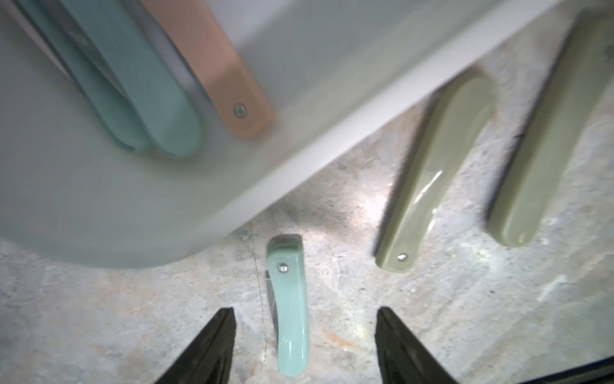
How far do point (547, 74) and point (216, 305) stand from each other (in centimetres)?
21.5

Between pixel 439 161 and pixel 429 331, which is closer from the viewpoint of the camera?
pixel 439 161

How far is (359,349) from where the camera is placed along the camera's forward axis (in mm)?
157

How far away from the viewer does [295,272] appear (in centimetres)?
12.6

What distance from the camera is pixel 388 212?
123 mm

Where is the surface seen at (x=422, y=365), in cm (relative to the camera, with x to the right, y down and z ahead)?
(3.5, 4.7, 6.3)

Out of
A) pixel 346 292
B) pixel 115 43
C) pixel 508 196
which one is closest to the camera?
pixel 115 43

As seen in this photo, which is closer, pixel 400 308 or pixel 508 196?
pixel 508 196

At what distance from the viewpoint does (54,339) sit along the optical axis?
155 millimetres

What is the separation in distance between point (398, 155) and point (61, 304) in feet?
0.764

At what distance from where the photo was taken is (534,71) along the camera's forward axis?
3.91 inches

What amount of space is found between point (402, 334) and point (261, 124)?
9.8 cm

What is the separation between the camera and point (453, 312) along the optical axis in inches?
5.74

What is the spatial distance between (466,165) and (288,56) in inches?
4.10

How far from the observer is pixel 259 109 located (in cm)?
10.0

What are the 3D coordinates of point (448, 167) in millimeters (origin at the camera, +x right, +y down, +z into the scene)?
(70, -13, 103)

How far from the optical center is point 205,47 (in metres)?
0.091
